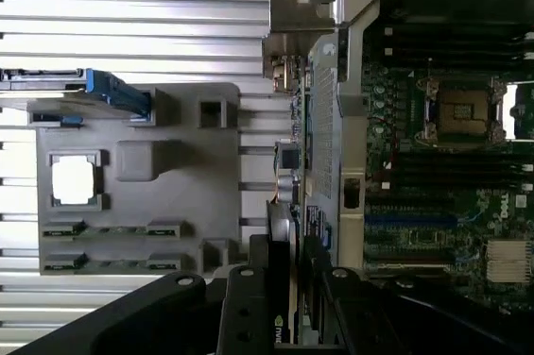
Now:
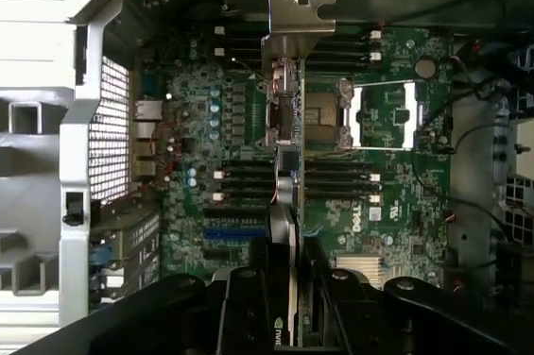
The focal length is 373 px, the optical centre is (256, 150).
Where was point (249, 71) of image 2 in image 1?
[409, 69]
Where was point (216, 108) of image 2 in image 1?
[382, 103]
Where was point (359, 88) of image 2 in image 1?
[514, 85]
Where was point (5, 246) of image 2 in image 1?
[181, 233]
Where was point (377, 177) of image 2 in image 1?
[530, 167]
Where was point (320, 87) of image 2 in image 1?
[474, 85]
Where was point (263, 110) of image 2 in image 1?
[421, 106]
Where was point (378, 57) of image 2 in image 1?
[533, 56]
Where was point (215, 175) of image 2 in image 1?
[385, 165]
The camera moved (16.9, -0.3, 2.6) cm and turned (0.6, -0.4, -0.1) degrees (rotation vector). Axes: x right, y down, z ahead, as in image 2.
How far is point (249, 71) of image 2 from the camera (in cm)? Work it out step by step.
In image 1: (409, 69)
Lens distortion: small
With the camera's turn undone = (409, 69) rotated by (-0.6, 0.4, 0.1) degrees = (412, 73)
Shift in x = 412 - 249 = 163 px
Pixels from centre = 412 - 256 = 156 px
Depth = (focal length * move right - pixels from centre * move ahead) / shift = (373 * 16.9 - 156 * 2.6) / 163 = (6303.7 - 405.6) / 163 = 5898.1 / 163 = 36.2 cm
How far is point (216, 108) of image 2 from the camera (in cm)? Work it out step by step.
In image 1: (382, 103)
Lens distortion: small
With the camera's turn undone = (382, 103) rotated by (-0.6, 0.4, 0.1) degrees = (385, 107)
Shift in x = 385 - 216 = 169 px
Pixels from centre = 385 - 256 = 129 px
Depth = (focal length * move right - pixels from centre * move ahead) / shift = (373 * 16.9 - 129 * 2.6) / 169 = (6303.7 - 335.4) / 169 = 5968.3 / 169 = 35.3 cm
